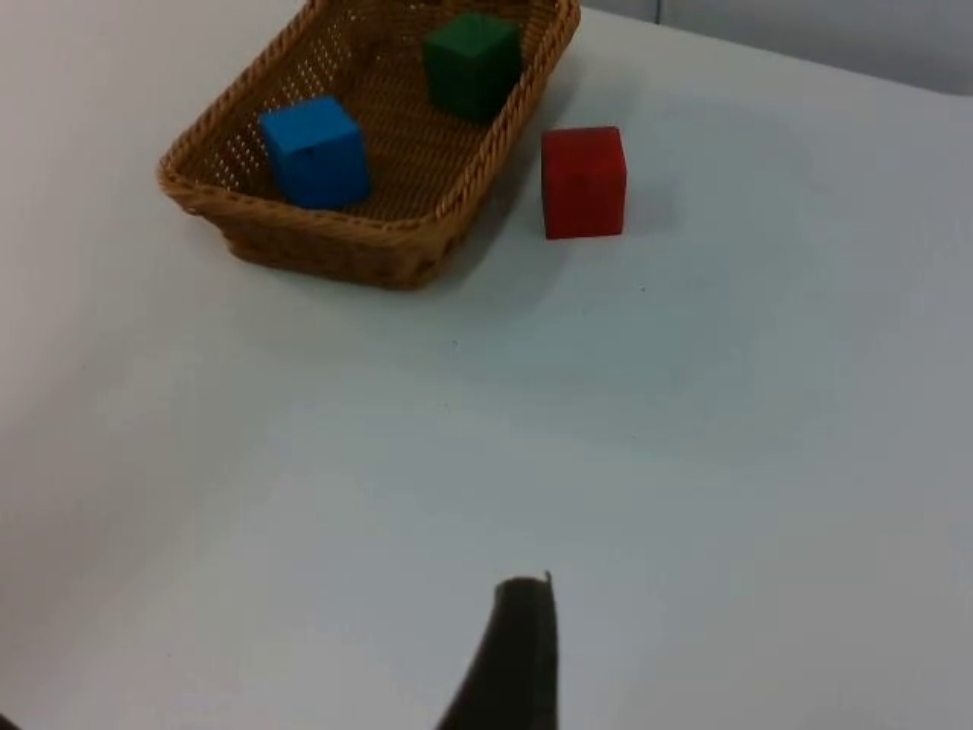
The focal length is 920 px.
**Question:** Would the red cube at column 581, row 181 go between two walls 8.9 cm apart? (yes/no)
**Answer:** yes

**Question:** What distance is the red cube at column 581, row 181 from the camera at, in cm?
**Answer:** Seen from the camera, the red cube at column 581, row 181 lies at a depth of 55.9 cm.

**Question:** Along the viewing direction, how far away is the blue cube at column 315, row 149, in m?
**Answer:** The range from the camera to the blue cube at column 315, row 149 is 0.569 m.

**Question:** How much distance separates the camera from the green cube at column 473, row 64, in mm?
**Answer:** Along the camera's viewing axis, the green cube at column 473, row 64 is 625 mm out.

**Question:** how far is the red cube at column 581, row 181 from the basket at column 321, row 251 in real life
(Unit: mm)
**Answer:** The distance separating the basket at column 321, row 251 and the red cube at column 581, row 181 is roughly 161 mm.

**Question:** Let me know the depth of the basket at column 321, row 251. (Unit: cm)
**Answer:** The distance between the lens and the basket at column 321, row 251 is 54.8 cm.

